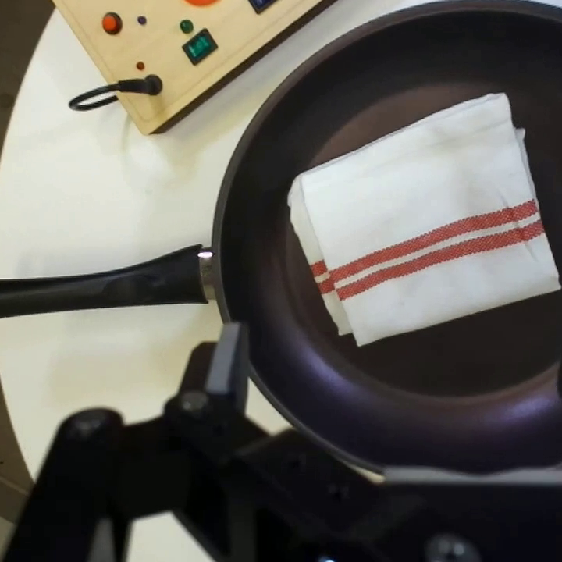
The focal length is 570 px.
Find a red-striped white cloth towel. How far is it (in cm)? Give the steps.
Pixel: (416, 211)
Endpoints: (305, 254), (534, 189)
Apparent size = √((534 − 305)² + (254 − 189)²) = 238 px
True size ≈ 15.3 cm
Distance from the camera = focal length × true size ÷ apparent size = 570 × 15.3 ÷ 238 = 36.6 cm
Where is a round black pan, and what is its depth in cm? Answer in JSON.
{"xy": [437, 396], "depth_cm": 43.4}
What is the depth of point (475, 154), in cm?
35.7
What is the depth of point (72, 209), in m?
0.465
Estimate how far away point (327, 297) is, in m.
0.410
